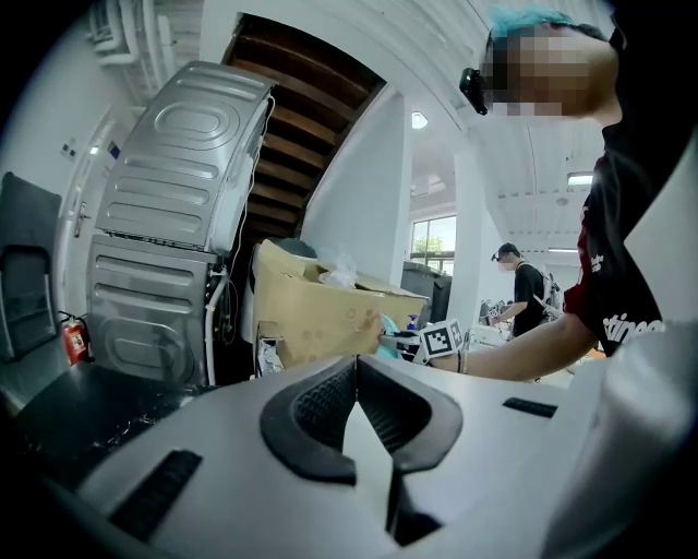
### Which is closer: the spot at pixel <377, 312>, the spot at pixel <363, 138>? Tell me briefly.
Closer: the spot at pixel <377, 312>

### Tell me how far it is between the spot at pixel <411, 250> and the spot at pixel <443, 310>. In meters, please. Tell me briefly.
Somewhere around 3.40 metres.

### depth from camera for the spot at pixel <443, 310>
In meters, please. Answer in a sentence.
Its depth is about 1.50 metres.

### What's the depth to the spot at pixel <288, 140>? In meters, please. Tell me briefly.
Approximately 1.27 metres.

